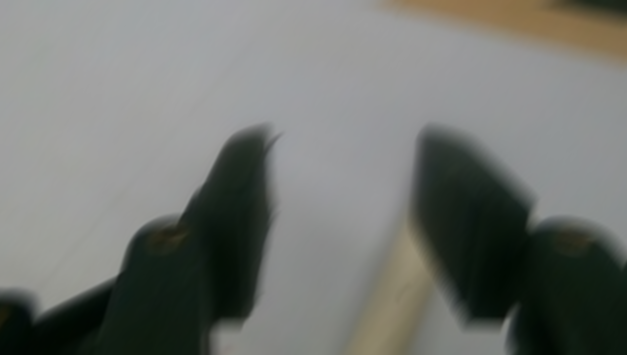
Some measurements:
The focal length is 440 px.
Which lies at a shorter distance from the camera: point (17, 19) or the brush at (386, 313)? brush at (386, 313)
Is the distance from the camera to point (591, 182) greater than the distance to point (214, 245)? Yes
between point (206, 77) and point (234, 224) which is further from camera point (206, 77)
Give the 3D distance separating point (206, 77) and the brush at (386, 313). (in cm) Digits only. 17
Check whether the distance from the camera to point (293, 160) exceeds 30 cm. No
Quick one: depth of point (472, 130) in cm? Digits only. 25
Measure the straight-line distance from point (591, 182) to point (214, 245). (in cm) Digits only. 22
